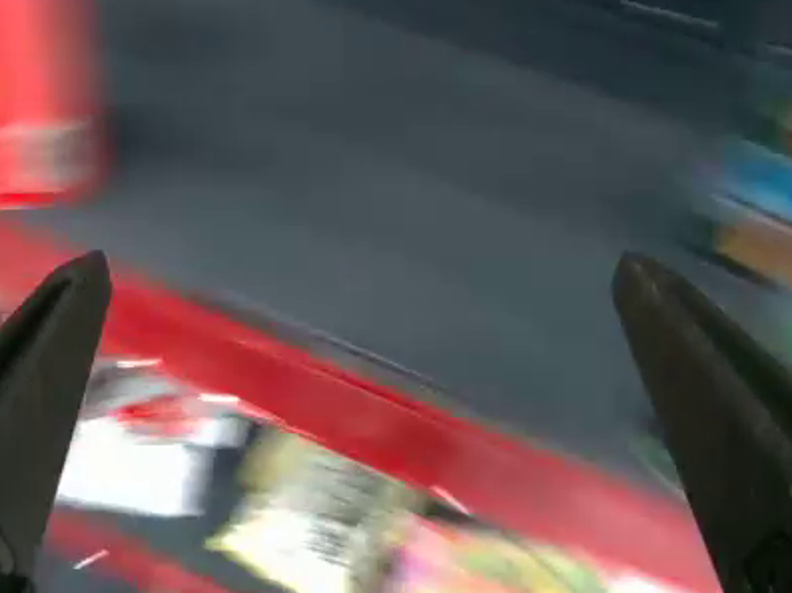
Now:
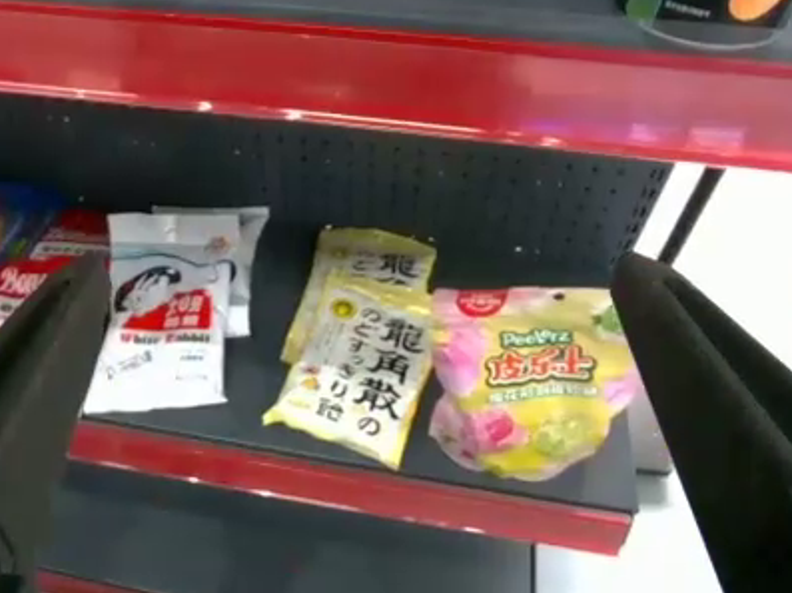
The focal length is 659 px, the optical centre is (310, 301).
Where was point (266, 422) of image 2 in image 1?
[207, 548]
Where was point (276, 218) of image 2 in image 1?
hidden
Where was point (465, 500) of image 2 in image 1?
out of view
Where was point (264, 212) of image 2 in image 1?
hidden
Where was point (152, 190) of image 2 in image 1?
hidden
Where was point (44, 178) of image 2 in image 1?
hidden
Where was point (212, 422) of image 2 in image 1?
[160, 536]
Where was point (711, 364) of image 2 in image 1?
on the gripper
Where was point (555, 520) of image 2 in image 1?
out of view
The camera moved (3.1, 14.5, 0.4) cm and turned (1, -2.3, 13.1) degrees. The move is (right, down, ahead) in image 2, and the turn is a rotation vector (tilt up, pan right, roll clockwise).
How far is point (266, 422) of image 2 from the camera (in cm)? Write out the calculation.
Same point in image 1: (207, 548)
Lens distortion: small
With the camera's turn undone = (207, 548) rotated by (-1, 2.3, -13.1) degrees = (293, 574)
Parallax in y = 574 - 422 = 152 px
Pixels from centre = 574 - 301 = 273 px
Depth = (focal length * move down - pixels from centre * move ahead) / parallax = (659 * 14.5 - 273 * 0.4) / 152 = (9555.5 - 109.2) / 152 = 9446.3 / 152 = 62.1 cm
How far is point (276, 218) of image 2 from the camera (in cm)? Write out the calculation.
Same point in image 1: hidden, so can't triangulate
Depth by eye ~ 79.2 cm
